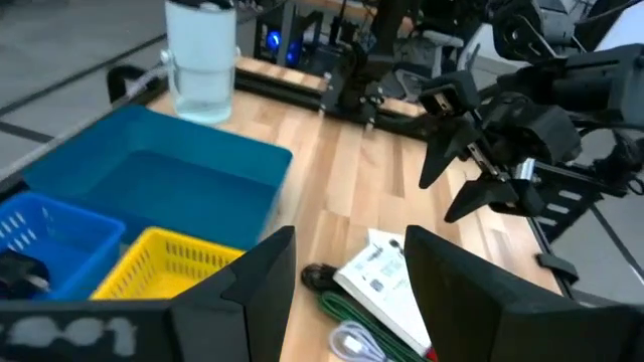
Operator: The yellow basket @ (172, 266) never gets reached by a sideways scan starting at the image centre if the scan goes which way, right or left?
Options: right | left
Robot: right
Operator: For someone behind the camera facing the same way, is the small blue basket @ (41, 236) on their left-hand side?
Options: yes | no
Robot: yes
